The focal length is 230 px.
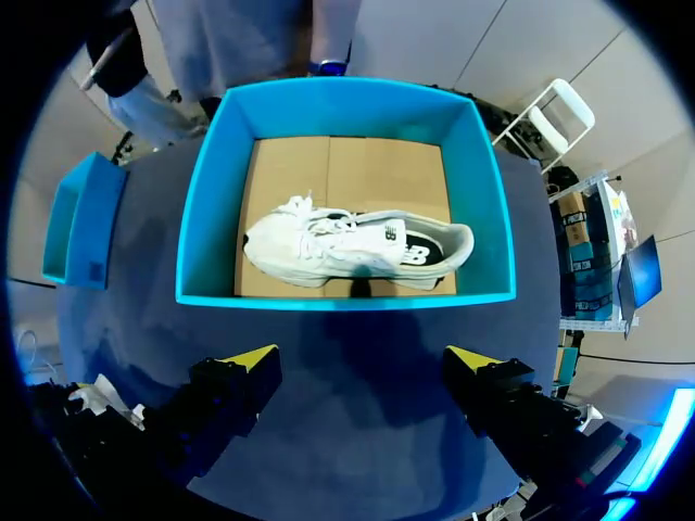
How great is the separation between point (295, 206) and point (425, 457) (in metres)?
0.48

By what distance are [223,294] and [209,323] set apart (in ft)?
0.27

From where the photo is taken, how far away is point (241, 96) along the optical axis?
230 mm

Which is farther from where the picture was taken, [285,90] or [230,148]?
[230,148]

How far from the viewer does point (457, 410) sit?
330 millimetres

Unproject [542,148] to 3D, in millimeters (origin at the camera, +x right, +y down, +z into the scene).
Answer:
(1793, -1186, 1517)

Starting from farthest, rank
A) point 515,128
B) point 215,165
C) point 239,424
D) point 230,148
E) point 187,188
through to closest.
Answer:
1. point 515,128
2. point 187,188
3. point 230,148
4. point 215,165
5. point 239,424

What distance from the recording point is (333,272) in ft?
0.88

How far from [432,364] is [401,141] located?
1.300 ft

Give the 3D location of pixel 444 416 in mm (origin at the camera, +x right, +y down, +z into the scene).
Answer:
(146, 267, 327)

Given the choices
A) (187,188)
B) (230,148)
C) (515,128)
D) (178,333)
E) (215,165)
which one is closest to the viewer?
(215,165)

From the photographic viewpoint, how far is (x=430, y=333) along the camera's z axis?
1.127 feet

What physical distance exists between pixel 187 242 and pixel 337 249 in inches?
6.64

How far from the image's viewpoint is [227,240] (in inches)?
11.53

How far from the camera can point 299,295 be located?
328 millimetres

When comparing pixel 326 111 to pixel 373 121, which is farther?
pixel 373 121

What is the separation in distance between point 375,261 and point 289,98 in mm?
273

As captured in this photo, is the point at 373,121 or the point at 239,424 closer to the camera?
the point at 239,424

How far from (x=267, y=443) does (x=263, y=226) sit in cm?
36.4

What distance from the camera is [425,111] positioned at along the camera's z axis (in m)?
0.29

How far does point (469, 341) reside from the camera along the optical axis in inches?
13.74

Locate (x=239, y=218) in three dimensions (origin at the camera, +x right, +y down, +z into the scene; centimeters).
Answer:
(-20.0, -7.8, 32.7)

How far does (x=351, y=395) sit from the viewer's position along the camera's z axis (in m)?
0.32
